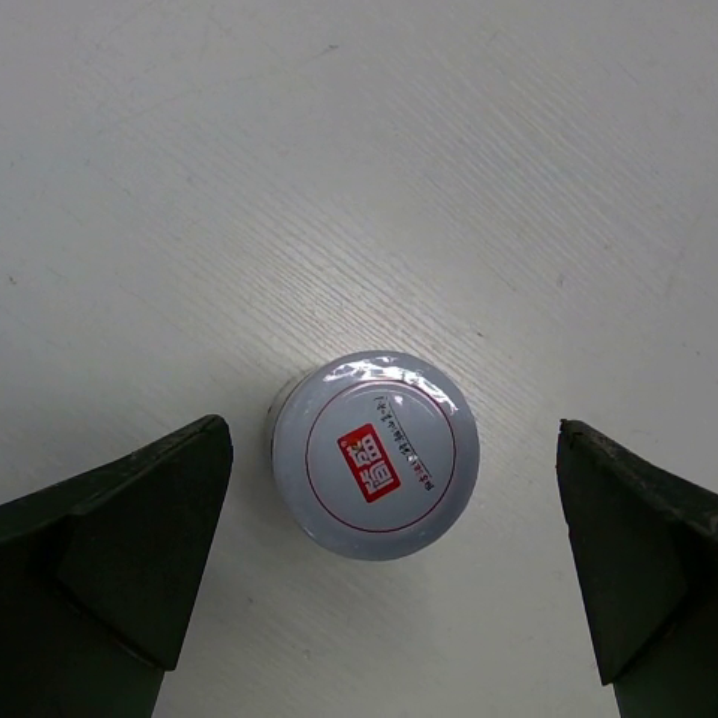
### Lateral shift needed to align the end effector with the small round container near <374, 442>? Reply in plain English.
For the small round container near <374, 442>: 0.2 inches to the left.

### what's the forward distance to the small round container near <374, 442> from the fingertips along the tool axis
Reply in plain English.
Approximately 0.3 inches.

